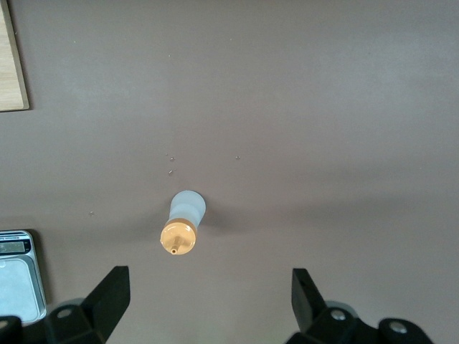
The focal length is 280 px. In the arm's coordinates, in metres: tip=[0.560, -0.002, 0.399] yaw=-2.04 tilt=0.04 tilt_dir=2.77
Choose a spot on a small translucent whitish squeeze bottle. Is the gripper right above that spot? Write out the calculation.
Small translucent whitish squeeze bottle: at (179, 233)
Going straight down, the gripper lands at: (223, 171)
Offset right in the image ≈ -0.062 m
Offset up in the image ≈ -0.067 m
Image right, in the arm's axes = (cos(yaw), sin(yaw)) = (cos(-2.04), sin(-2.04)) = (-0.452, -0.892)
Image up, in the arm's axes = (-sin(yaw), cos(yaw)) = (0.892, -0.452)
Move = offset right × image right + offset up × image up = -0.062 × (-0.452, -0.892) + (-0.067) × (0.892, -0.452) = (-0.032, 0.086) m
Goal = tip + move = (0.560, -0.002) + (-0.032, 0.086) = (0.528, 0.084) m
Length of the move = √((-0.032)² + 0.086²) = 0.092 m
Lined up (within 0.02 m)? 0.092 ≥ 0.02, so no
